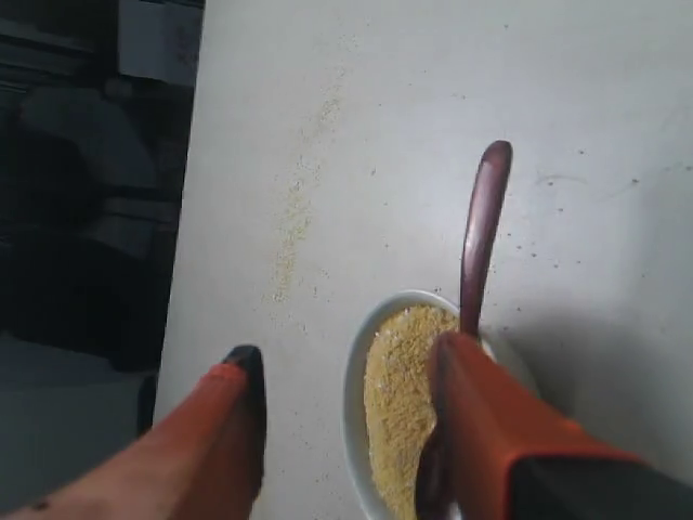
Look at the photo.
In the real scene, the surface at <108, 272> and the surface at <85, 278> are separated by 5.2 centimetres, point to point.
The surface at <85, 278> lies at roughly 122.2 centimetres from the camera.
In camera coordinates, the surface at <655, 254> has a depth of 21.8 centimetres.
The range from the camera to the surface at <520, 135> is 28.2 centimetres.
